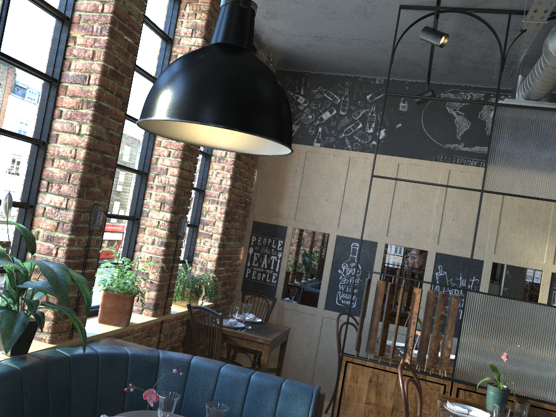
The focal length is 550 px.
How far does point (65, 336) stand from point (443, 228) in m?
3.81

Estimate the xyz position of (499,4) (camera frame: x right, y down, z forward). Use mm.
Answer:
(1459, -1355, 3773)

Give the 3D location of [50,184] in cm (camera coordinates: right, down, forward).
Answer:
(-120, -13, 285)

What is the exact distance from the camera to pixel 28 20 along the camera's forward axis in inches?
104

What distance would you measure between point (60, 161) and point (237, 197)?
2.73 metres

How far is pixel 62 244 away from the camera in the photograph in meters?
2.81

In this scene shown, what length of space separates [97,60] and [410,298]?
152 inches

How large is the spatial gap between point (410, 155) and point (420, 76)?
0.78 meters

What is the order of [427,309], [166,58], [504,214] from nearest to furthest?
[427,309]
[166,58]
[504,214]

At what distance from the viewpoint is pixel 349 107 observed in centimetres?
582

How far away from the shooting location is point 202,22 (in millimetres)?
4052

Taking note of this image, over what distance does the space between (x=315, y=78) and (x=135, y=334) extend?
3.42m

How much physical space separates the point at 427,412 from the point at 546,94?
2.51 meters

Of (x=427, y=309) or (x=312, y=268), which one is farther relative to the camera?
(x=312, y=268)

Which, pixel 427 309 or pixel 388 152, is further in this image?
pixel 388 152

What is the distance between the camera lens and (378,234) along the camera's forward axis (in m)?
5.65

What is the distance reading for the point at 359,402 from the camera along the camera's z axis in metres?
3.86

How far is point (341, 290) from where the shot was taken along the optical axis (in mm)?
5686

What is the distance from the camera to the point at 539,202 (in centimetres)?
535

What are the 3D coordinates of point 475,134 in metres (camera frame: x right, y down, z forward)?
(1.91, -0.72, 5.53)

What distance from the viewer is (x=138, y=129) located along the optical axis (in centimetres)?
389

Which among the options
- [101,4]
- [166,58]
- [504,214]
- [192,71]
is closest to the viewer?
[192,71]

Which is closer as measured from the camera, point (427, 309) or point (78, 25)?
point (78, 25)
